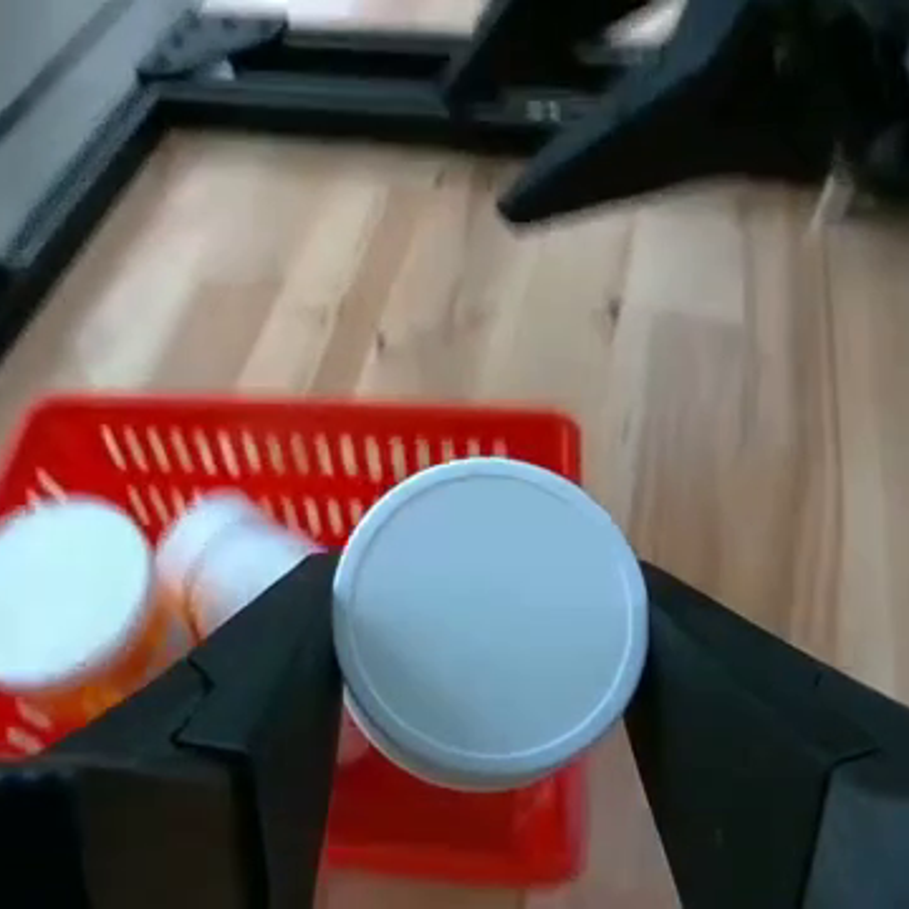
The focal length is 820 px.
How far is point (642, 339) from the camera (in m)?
0.303
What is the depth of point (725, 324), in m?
0.304
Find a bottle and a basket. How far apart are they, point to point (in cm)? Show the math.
Bottle: pixel (491, 619), depth ≈ 9.4 cm
Basket: pixel (470, 821), depth ≈ 20.4 cm
Gap across the image ≈ 7.2 cm
Depth gap = 20.4 - 9.4 = 11.0 cm
Distance = √(gap across the image² + depth gap²) = √(7.2² + 11.0²) = 13.1 cm
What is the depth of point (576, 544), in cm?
9.7
